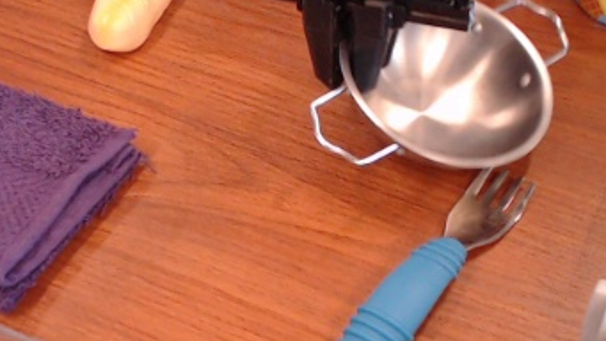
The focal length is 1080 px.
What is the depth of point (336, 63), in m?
0.49
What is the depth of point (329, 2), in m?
0.46
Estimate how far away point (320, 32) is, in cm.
47.2
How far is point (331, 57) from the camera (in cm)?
48.1
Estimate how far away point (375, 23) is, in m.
0.46
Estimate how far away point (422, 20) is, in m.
0.46
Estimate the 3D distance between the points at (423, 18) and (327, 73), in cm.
5.2
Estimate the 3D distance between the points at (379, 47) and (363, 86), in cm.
2.5
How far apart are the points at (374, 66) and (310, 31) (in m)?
0.03
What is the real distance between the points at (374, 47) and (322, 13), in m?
0.03
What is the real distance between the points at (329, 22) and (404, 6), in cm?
3.3
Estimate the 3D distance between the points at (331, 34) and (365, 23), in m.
0.02
